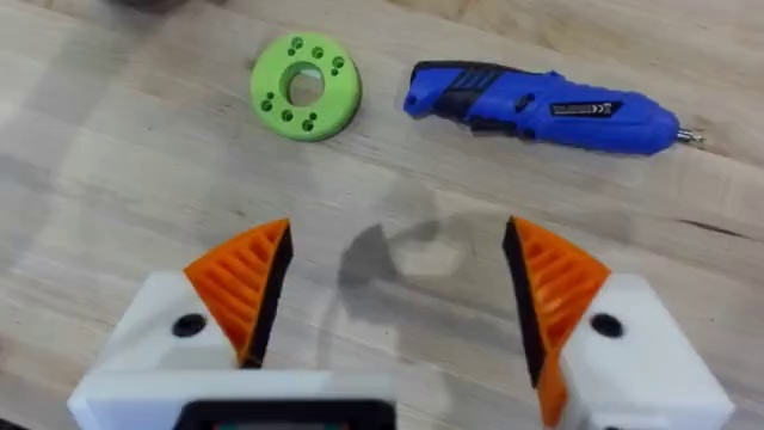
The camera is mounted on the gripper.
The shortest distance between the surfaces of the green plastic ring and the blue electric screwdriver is 38 mm.
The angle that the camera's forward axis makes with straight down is 5°.
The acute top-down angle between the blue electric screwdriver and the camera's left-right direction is 12°.
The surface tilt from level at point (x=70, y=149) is 0°.
